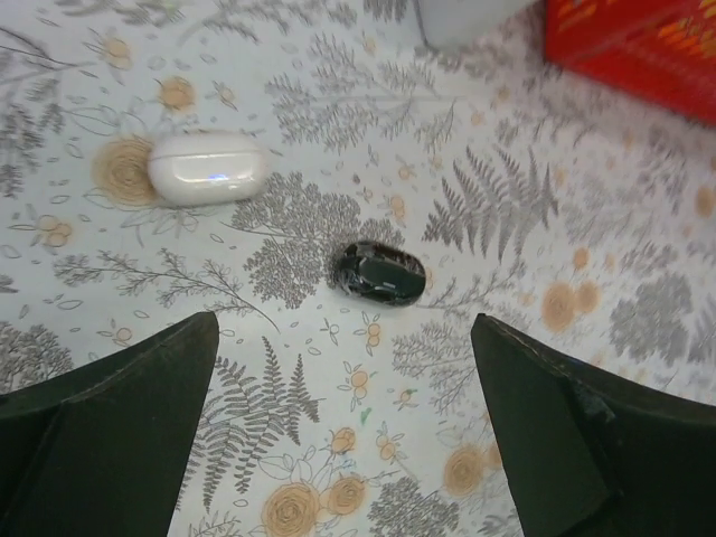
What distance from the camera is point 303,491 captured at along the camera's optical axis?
29.6cm

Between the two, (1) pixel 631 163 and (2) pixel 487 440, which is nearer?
(2) pixel 487 440

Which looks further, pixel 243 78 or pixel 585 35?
pixel 585 35

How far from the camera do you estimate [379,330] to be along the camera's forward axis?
0.323 m

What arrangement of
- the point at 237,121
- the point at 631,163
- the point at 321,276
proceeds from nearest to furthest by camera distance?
the point at 237,121
the point at 321,276
the point at 631,163

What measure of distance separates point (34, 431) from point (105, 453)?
22 mm

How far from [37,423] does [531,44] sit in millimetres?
455

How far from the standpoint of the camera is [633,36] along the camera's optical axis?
342 millimetres

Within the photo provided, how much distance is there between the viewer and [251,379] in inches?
11.05

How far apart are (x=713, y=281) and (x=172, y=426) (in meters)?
0.640

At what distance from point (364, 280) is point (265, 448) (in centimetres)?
12.7

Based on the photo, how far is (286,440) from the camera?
11.44 inches

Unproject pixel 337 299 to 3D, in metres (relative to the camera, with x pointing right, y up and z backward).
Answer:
(-0.008, -0.019, -0.308)

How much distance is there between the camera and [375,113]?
32.3 cm

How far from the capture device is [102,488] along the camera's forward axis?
0.083 meters

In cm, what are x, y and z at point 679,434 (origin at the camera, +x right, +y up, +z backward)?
(4.5, -2.2, -5.9)

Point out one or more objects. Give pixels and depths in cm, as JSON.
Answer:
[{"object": "white pebble-shaped case", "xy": [209, 168], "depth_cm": 24.9}]

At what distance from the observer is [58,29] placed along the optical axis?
0.237 m
